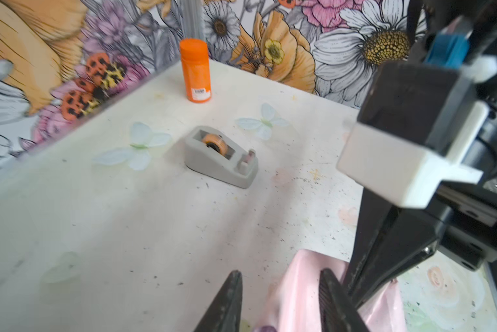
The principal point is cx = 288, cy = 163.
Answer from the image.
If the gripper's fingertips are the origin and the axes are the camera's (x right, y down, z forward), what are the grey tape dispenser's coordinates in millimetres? (-93, -56, 255)
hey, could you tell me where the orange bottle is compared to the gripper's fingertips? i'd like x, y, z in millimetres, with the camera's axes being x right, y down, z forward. (-168, -211, 340)
